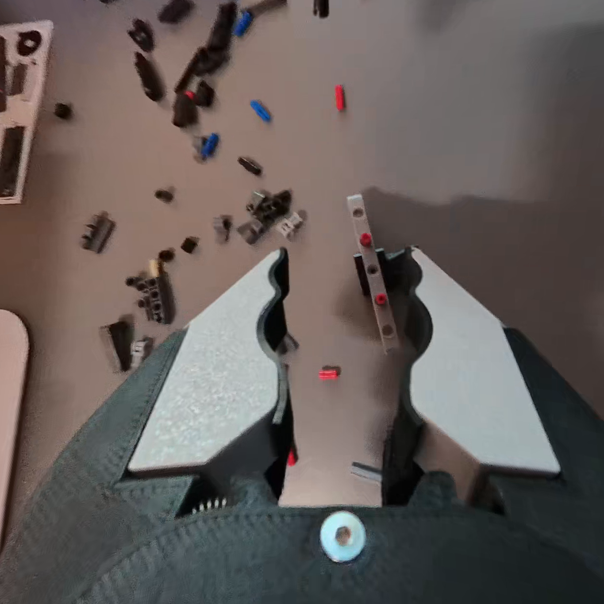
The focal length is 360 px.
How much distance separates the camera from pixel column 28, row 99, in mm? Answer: Roughly 299 mm
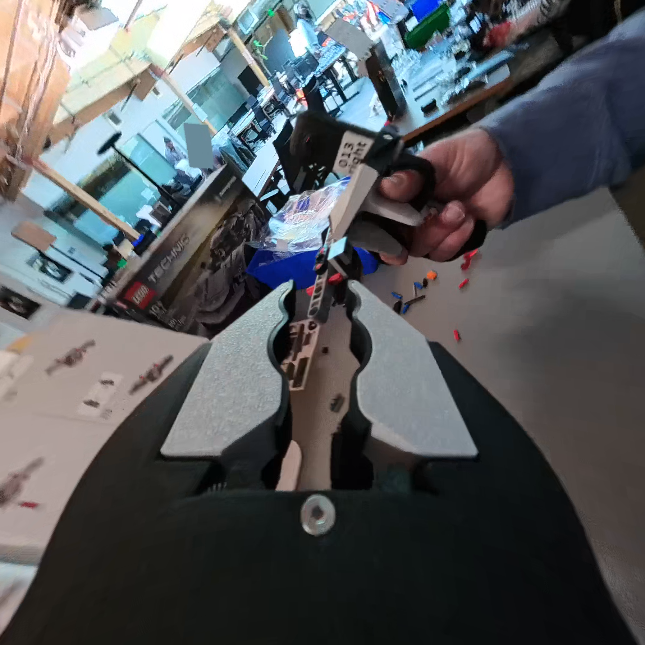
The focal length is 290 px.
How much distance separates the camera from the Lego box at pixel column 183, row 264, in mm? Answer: Roughly 574 mm
